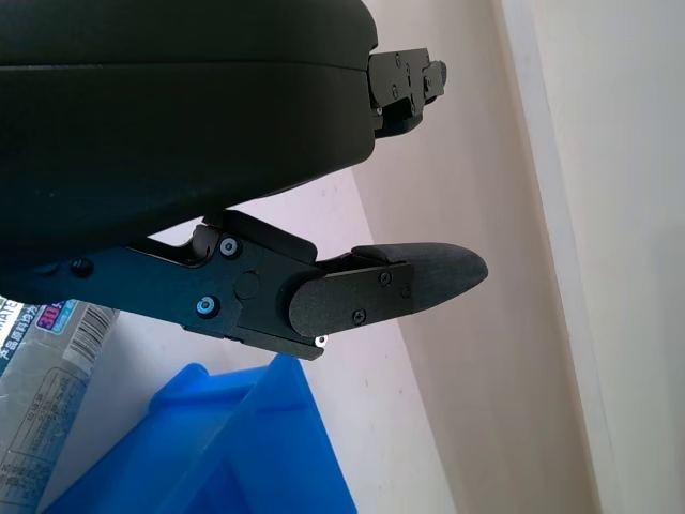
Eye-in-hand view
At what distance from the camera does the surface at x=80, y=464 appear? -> It's about 17.9 centimetres away.
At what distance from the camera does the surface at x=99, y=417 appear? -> It's about 18.8 centimetres away.
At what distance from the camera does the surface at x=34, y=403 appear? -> It's about 9.6 centimetres away.
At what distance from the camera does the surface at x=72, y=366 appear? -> It's about 10.9 centimetres away.
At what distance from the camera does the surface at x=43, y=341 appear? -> It's about 10.3 centimetres away.
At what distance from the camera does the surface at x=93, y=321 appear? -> It's about 12.1 centimetres away.
